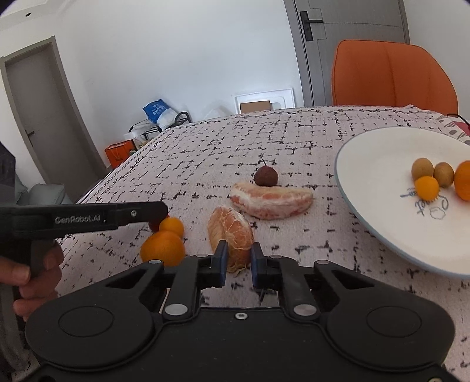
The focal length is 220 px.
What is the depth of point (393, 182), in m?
0.18
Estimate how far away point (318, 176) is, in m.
0.23
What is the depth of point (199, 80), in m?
1.64
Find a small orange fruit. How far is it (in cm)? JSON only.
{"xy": [164, 246], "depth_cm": 16.5}
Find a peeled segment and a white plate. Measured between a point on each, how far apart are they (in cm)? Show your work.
Peeled segment: pixel (268, 203), depth ≈ 19.4 cm
White plate: pixel (372, 166), depth ≈ 19.8 cm
Gap in the image plane ≈ 11.9 cm
Depth gap = 19.8 - 19.4 = 0.4 cm
Distance = sqrt(gap in the image plane^2 + depth gap^2) = sqrt(11.9^2 + 0.4^2) = 11.9 cm
